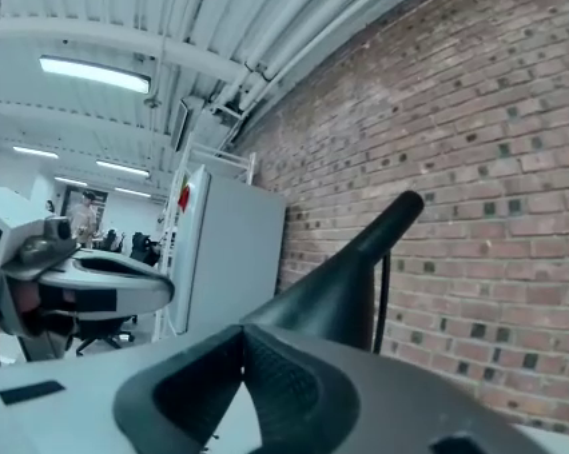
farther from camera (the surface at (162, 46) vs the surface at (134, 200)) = the surface at (134, 200)
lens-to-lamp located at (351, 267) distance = 23.6 centimetres
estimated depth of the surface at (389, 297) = 71.9 centimetres
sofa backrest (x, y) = can't see any sofa backrest
